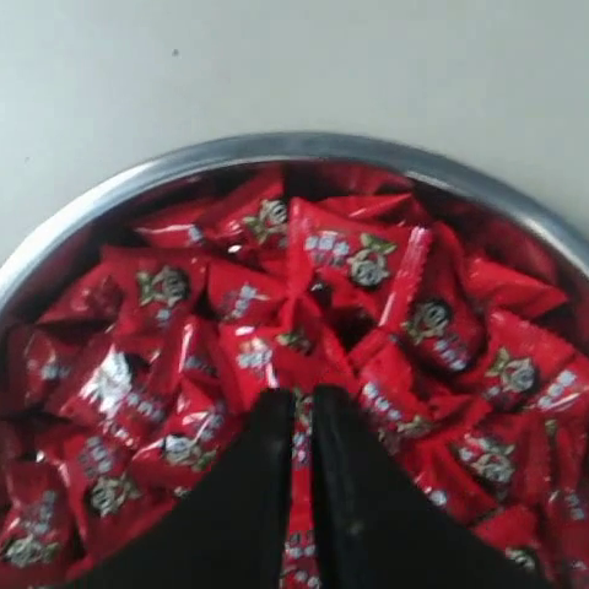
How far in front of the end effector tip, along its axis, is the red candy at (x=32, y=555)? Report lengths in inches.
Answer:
2.0
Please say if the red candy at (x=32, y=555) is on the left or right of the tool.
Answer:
left
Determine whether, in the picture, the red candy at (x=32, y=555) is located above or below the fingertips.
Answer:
below
